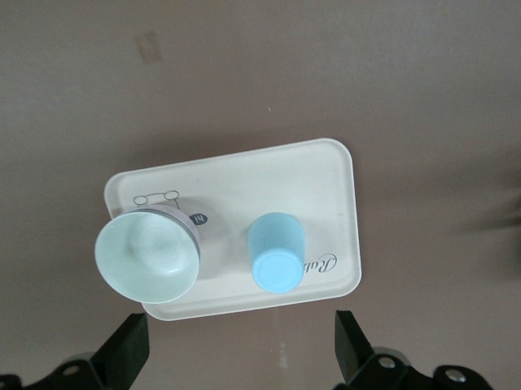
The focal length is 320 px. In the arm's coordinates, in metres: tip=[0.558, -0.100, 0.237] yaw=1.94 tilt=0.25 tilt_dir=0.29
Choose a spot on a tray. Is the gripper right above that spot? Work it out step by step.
Tray: pixel (244, 182)
Going straight down, the gripper lands at: (257, 183)
Error right in the picture ≈ -0.016 m
Error up in the picture ≈ 0.002 m
Picture right, in the arm's axes = (cos(yaw), sin(yaw)) = (cos(1.94), sin(1.94)) = (-0.361, 0.933)
Picture up, in the arm's axes = (-sin(yaw), cos(yaw)) = (-0.933, -0.361)
Move = error right · picture right + error up · picture up = -0.016 · (-0.361, 0.933) + 0.002 · (-0.933, -0.361) = (0.004, -0.016) m
Target = tip + move = (0.558, -0.100) + (0.004, -0.016) = (0.562, -0.116) m
Length of the move = √(0.004² + (-0.016)²) = 0.016 m
Lined up (within 0.02 m)? 0.016 < 0.02, so yes
